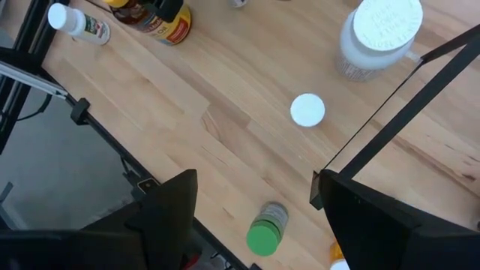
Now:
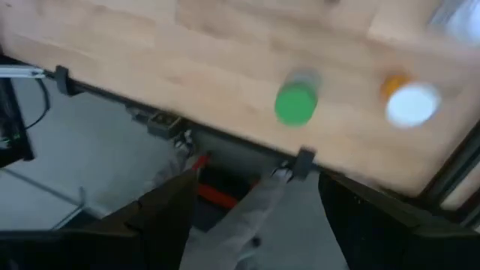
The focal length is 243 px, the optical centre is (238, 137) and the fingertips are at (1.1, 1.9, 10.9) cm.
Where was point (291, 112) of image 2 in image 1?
[258, 244]
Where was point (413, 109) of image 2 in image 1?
out of view
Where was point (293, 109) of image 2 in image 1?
[261, 242]
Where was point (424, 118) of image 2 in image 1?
out of view
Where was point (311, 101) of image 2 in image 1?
[276, 240]
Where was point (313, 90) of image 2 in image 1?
[281, 231]
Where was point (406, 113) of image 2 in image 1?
out of view
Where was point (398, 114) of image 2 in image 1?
out of view
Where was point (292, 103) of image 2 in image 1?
[260, 238]
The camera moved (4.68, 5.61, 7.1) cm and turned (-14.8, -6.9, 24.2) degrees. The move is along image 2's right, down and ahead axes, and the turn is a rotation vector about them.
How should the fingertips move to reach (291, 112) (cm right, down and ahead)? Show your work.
Match in image 1: (258, 244)
Lens distortion: small
Corrected for the turn = (258, 244) rotated by (14.8, 6.9, -24.2) degrees = (313, 156)
Shift in y = 156 - 112 = 44 px
Pixels from centre = 156 - 137 = 19 px
Depth = (focal length * move down - pixels from centre * move ahead) / shift = (243 * 5.61 - 19 * 7.1) / 44 = (1363.23 - 134.9) / 44 = 1228.33 / 44 = 27.9 cm
Right of the camera = (x - centre x) * depth / focal length = (291 - 238) * 27.9 / 243 = 6.1 cm
Down from the camera = (y - centre y) * depth / focal length = (112 - 137) * 27.9 / 243 = -2.9 cm
From the fingertips = (right, down, depth) - fingertips = (6.1, -2.9, 27.9) - (1.1, 1.9, 10.9) = (5.0, -4.8, 17.0) cm
Between the fingers? no
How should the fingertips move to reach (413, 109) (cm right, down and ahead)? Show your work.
Match in image 1: out of view, so can't triangulate
Depth by eye ~ 25.8 cm
Right of the camera ~ 18.8 cm
Down from the camera ~ -3.0 cm
From the fingertips = (right, down, depth) - fingertips = (18.8, -3.0, 25.8) - (1.1, 1.9, 10.9) = (17.7, -4.9, 14.9) cm
Between the fingers? no
